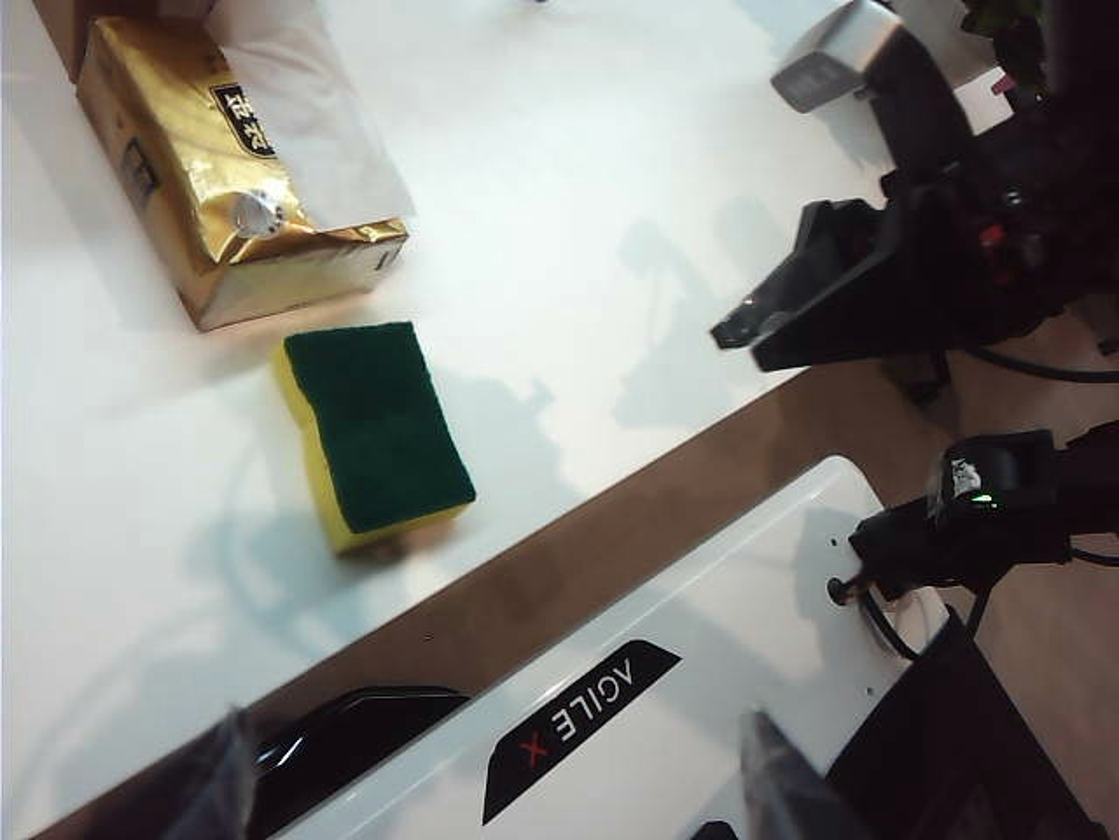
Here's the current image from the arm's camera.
**Question:** Grasp planning: width of the sponge in centimetres? Tell me briefly.
**Answer:** Around 7.0 centimetres, I'd say.

**Question:** Estimate the real-world distance between the tissue pack at (x=219, y=167) and the sponge at (x=376, y=433). [centimetres] Tell me briefly.
**Answer:** They're about 13.9 centimetres apart.

**Question:** Tell me the actual length of the sponge. [centimetres] Tell me briefly.
**Answer:** Around 10.4 centimetres long.

**Question:** Need depth of the sponge from the camera. [centimetres] Tell me briefly.
**Answer:** Maybe 39.0 centimetres.

**Question:** What depth does the camera see the tissue pack at in centimetres? Tell me briefly.
**Answer:** Around 35.8 centimetres.

